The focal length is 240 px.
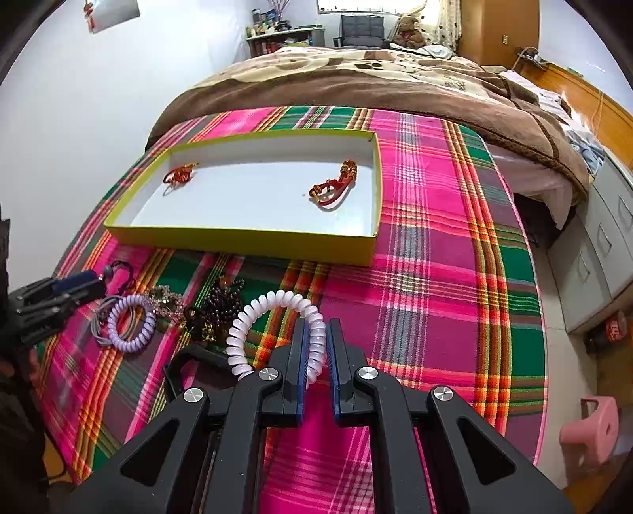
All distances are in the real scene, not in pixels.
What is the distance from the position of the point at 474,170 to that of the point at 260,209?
0.827 feet

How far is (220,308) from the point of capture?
0.144 m

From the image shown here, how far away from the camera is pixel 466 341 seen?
0.133m

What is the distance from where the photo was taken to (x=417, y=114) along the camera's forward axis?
1.727ft

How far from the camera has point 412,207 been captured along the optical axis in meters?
0.202

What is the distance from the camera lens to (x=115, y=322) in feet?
0.507

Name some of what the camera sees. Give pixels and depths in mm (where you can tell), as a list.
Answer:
- yellow-walled tray (237,241): 172 mm
- plaid cloth (435,257): 171 mm
- white spiral hair tie (273,304)
- pink stool (594,427)
- brown blanket (356,79): 632 mm

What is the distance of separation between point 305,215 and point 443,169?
0.170 meters

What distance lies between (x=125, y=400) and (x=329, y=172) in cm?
28.1

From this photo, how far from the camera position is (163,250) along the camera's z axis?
203 millimetres

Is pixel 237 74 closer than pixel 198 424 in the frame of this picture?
No

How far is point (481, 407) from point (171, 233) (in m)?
0.262

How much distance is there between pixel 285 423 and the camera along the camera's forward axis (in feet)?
0.205

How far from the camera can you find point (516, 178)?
505 mm

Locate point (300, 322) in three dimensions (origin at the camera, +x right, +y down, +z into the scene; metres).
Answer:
(-0.007, 0.027, 0.114)

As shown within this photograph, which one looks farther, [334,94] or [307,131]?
[334,94]

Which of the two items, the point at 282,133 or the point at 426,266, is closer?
the point at 426,266

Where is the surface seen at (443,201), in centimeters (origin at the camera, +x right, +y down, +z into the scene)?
(12.3, -6.2, 20.4)
